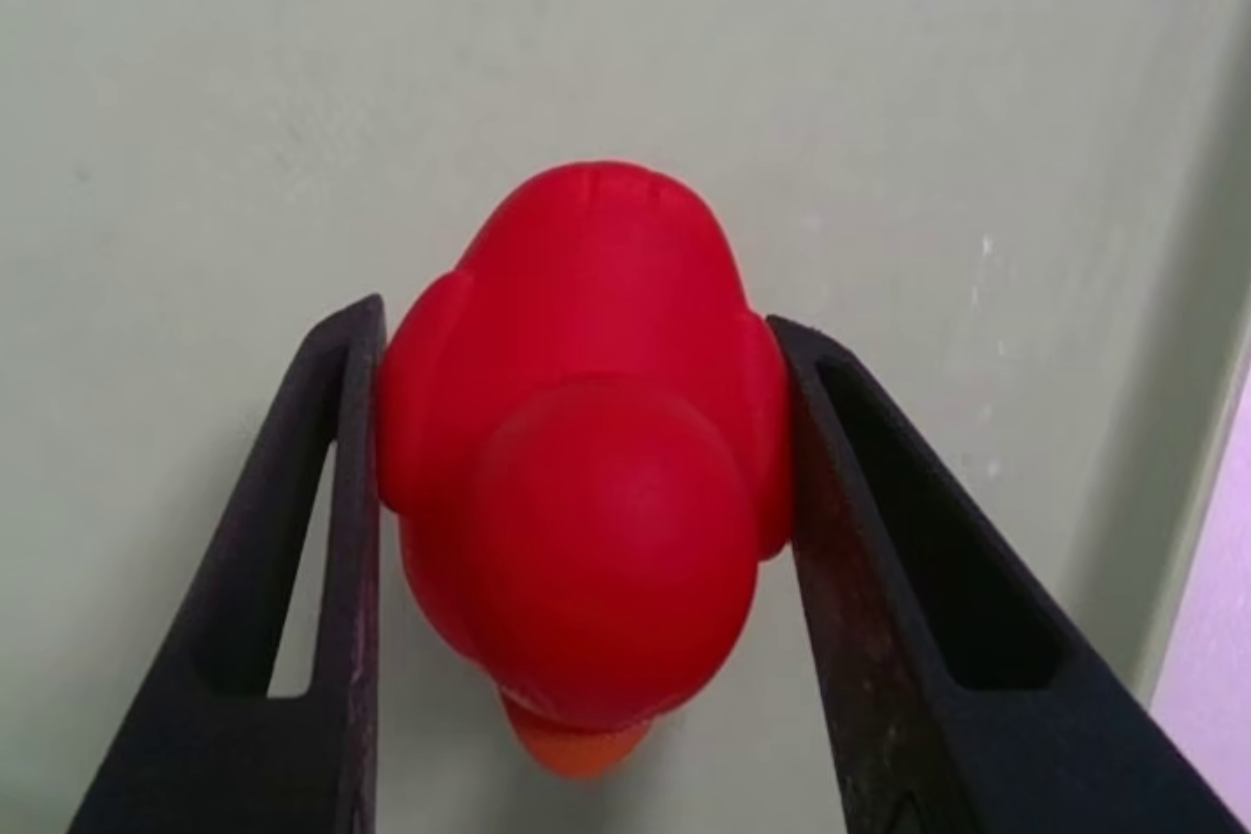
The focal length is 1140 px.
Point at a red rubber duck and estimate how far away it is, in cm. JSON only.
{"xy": [580, 432], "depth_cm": 10.7}
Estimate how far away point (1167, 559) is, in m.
0.14
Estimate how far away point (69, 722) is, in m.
0.15
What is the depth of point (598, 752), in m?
0.14
